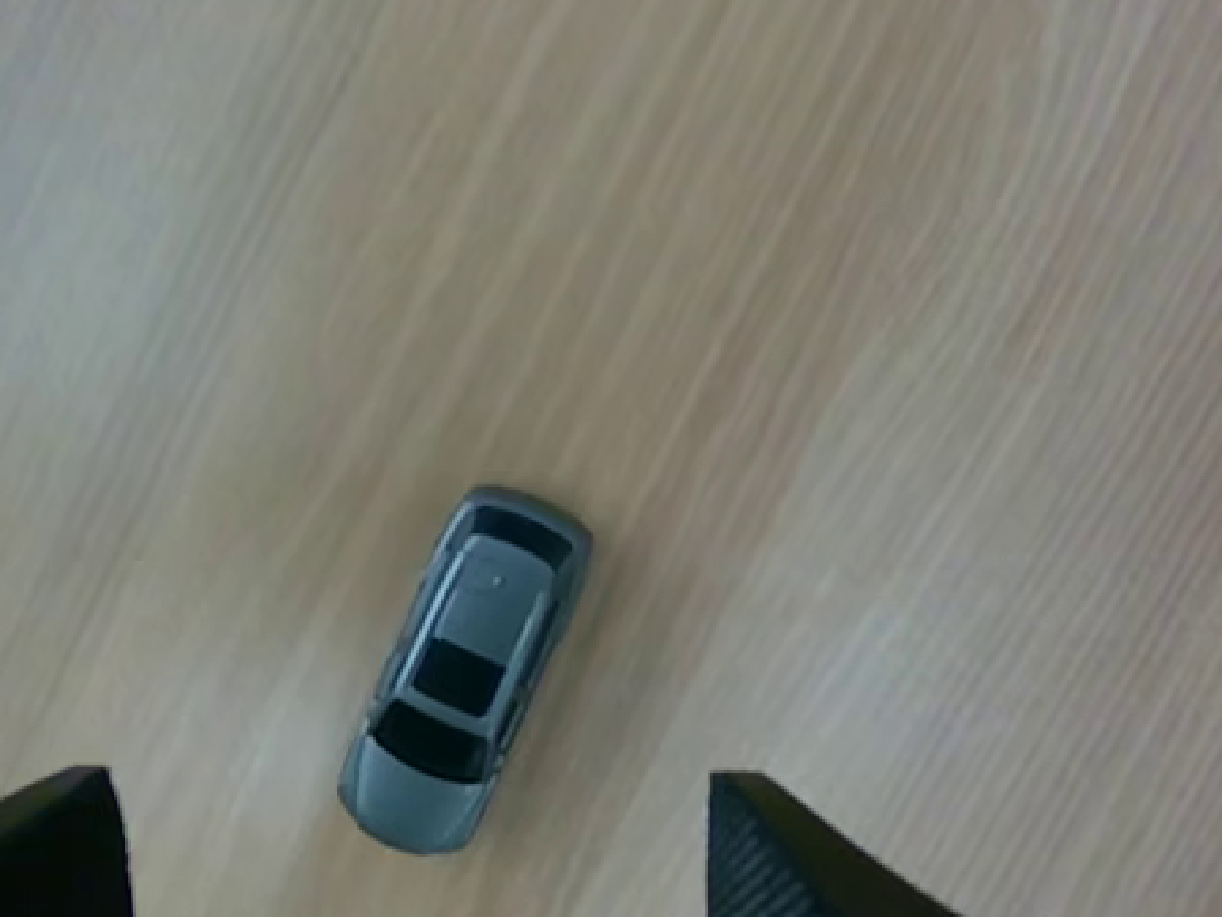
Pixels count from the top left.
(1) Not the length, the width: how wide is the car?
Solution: 25 mm
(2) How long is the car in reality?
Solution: 68 mm
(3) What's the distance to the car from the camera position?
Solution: 183 mm
